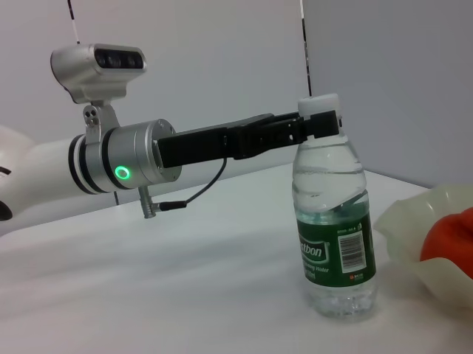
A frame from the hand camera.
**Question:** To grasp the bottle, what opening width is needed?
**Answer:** 57 millimeters

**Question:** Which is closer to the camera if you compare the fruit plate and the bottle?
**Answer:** the bottle

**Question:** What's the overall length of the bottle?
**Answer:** 148 millimeters

